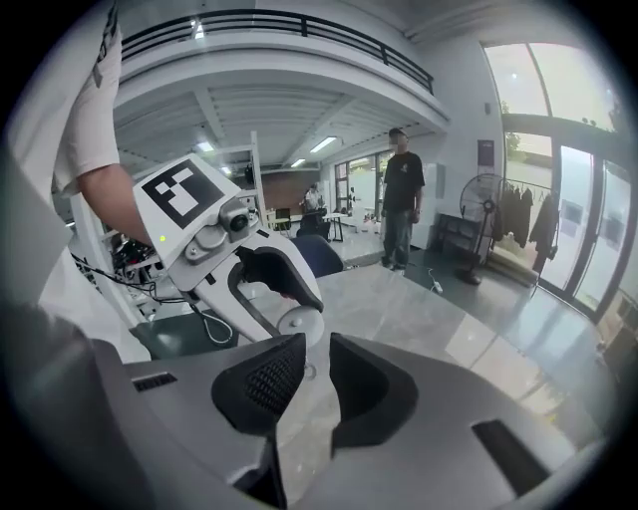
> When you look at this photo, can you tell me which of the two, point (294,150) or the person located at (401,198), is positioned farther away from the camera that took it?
point (294,150)
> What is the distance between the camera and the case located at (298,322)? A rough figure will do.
about 14 cm
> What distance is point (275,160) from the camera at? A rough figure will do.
about 506 cm
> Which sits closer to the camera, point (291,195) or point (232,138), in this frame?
point (232,138)
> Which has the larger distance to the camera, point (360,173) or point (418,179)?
point (360,173)
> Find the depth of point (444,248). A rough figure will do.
about 229 cm
